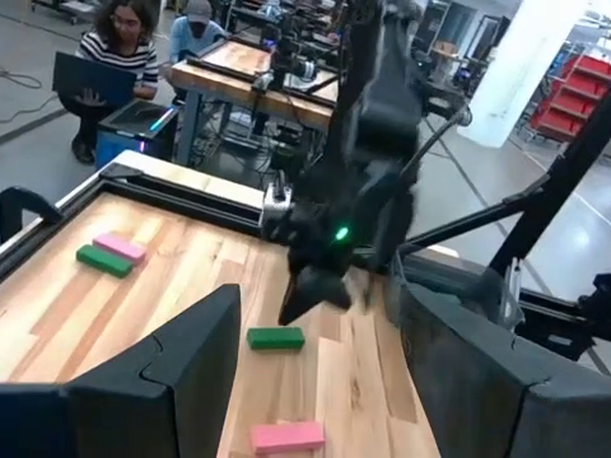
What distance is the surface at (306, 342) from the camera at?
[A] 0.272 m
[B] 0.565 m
B
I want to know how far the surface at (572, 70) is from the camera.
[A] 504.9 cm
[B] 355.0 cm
A
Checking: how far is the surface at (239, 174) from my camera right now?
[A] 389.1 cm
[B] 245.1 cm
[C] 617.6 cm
B
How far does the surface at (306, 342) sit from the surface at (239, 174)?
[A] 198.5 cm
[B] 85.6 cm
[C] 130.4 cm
A
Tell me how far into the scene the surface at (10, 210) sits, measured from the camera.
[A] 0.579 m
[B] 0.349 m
A
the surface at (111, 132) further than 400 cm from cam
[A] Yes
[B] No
B
